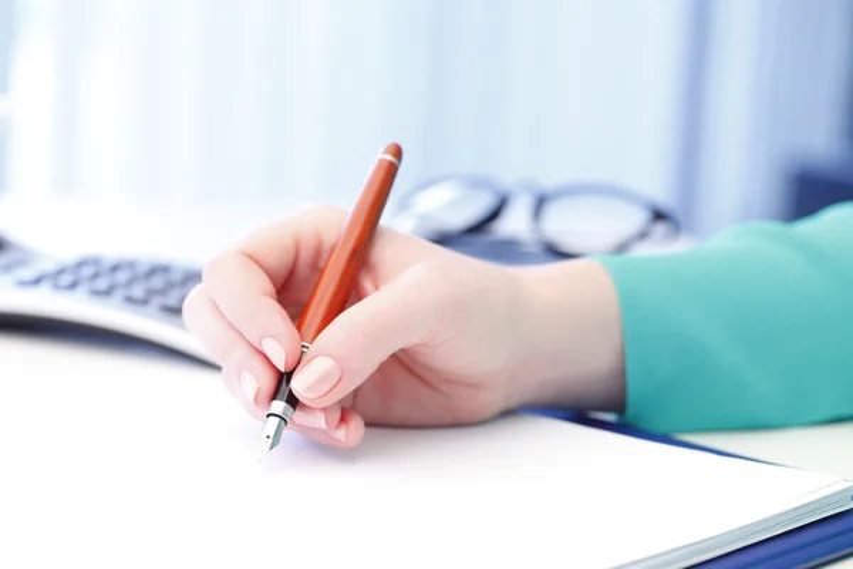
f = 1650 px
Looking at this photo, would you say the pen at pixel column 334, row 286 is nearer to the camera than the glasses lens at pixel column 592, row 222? yes
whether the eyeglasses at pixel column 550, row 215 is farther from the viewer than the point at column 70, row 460 yes
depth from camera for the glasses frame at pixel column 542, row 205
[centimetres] 84.3 centimetres, roughly.
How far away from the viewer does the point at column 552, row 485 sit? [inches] About 19.4 inches from the camera.
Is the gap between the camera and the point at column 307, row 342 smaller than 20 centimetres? no
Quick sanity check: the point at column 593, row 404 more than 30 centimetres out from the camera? yes
